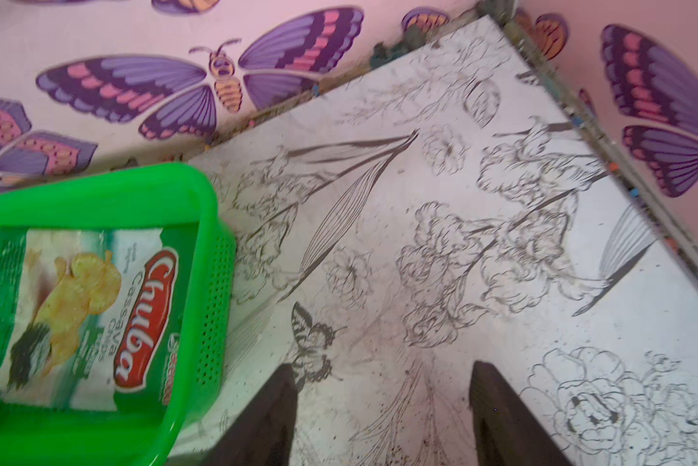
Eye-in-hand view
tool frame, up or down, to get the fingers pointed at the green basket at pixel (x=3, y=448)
down

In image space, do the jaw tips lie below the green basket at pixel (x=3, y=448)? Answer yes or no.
no

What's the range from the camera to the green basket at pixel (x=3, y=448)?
28.6cm

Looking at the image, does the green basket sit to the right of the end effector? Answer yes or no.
no

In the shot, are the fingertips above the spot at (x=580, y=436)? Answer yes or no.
yes

